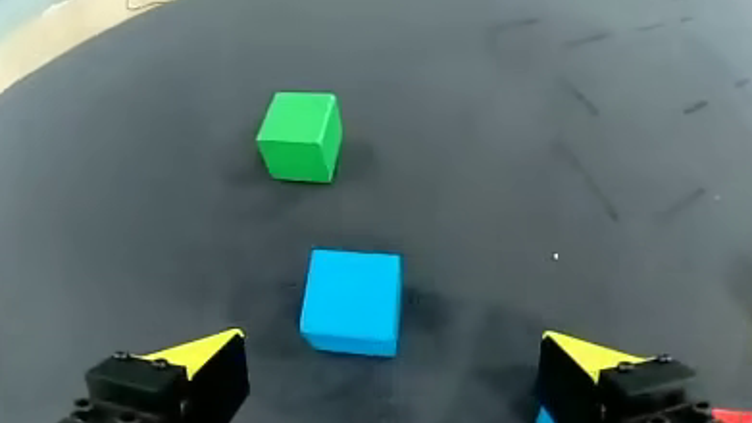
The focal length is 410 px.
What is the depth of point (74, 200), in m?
0.19
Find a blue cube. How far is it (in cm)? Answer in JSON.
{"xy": [354, 287], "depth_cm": 12.6}
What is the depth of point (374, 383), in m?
0.14
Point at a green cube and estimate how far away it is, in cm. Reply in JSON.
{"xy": [302, 127], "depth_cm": 17.0}
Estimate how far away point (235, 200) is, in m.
0.18
